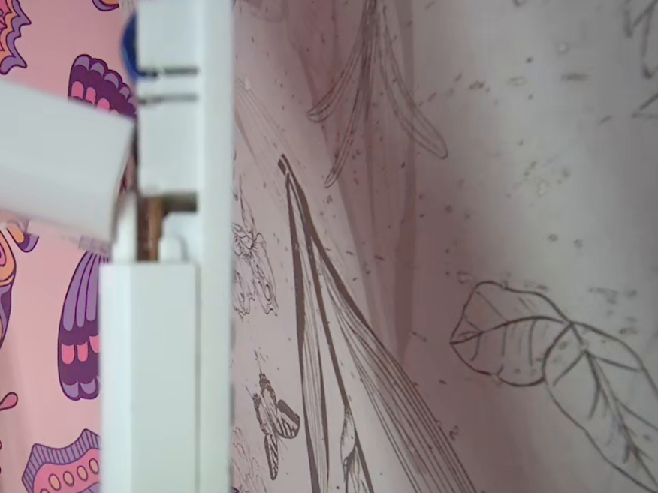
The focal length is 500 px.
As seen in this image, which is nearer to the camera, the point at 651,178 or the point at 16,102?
the point at 16,102

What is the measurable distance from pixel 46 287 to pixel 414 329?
433mm

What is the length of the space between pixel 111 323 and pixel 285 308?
0.804ft

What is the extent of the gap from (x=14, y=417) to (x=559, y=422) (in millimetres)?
479

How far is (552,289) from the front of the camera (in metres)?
0.15

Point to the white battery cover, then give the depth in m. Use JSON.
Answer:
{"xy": [4, 139], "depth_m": 0.055}

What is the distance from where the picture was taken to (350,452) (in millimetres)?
261

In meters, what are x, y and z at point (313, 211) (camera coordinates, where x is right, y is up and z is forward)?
(-0.010, 0.015, 0.253)

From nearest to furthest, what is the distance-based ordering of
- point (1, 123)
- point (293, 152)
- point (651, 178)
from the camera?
point (1, 123)
point (651, 178)
point (293, 152)

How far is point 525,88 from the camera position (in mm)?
151

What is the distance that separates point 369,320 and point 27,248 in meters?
0.43

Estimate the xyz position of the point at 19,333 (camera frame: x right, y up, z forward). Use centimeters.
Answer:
(-32.0, -8.2, 46.1)

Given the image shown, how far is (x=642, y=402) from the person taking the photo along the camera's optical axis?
5.40 inches

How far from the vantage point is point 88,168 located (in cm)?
5.8

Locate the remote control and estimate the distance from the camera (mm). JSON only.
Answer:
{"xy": [161, 420], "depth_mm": 57}

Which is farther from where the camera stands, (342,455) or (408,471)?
(342,455)

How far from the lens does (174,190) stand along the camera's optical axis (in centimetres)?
5.9

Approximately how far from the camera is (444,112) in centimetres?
17.4

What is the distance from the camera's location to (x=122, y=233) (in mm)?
59
